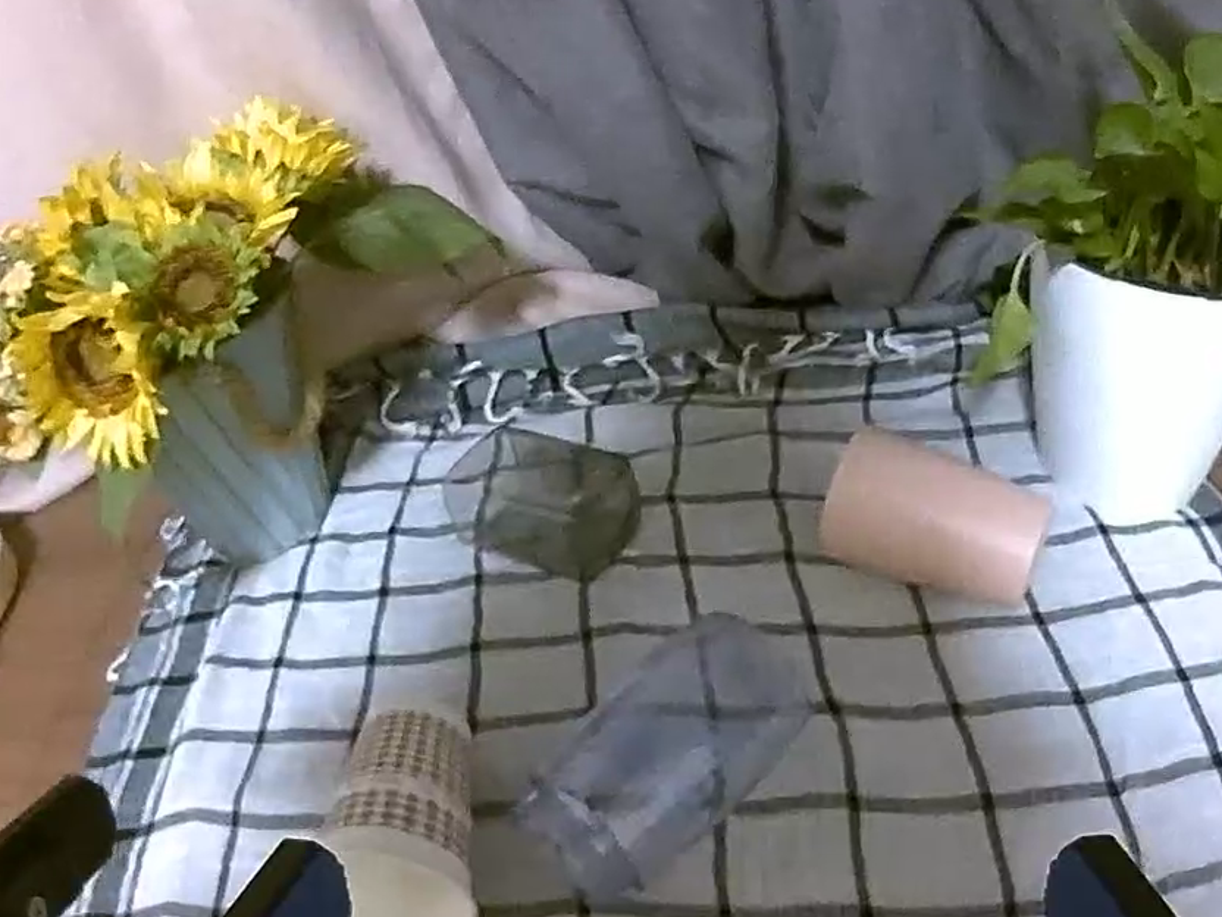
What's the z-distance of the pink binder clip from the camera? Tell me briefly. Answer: This photo doesn't show any pink binder clip.
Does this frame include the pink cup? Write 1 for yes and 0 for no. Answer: 1
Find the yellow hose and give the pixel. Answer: No yellow hose in view, so I can't say.
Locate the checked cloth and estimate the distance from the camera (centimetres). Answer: (973, 761), 38.6cm
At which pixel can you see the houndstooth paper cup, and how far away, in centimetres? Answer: (406, 831), 32.2cm
